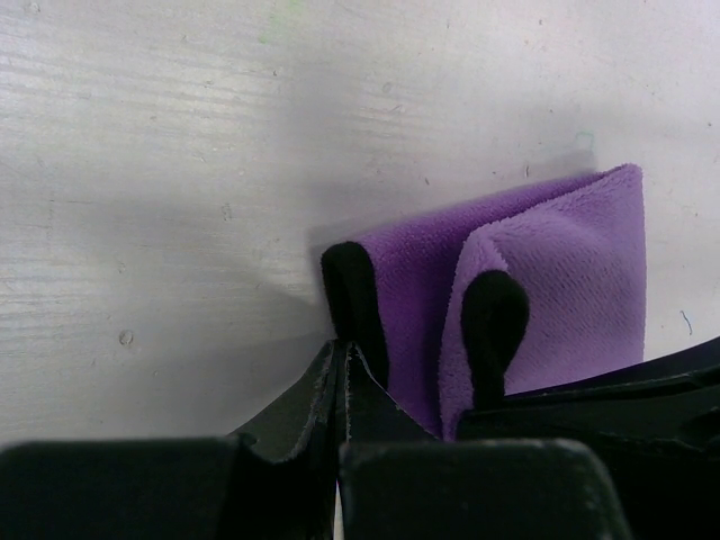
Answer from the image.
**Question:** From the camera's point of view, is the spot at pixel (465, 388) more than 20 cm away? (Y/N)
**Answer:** N.

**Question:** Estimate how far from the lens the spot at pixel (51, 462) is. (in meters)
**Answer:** 0.032 m.

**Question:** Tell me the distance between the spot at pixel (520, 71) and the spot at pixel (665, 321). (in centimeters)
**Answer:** 18.0 cm.

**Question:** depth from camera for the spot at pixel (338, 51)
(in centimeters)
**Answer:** 13.8 cm.

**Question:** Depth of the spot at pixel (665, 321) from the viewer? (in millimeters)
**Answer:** 257 mm.

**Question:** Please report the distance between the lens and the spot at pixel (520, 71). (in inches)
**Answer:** 6.7 in.

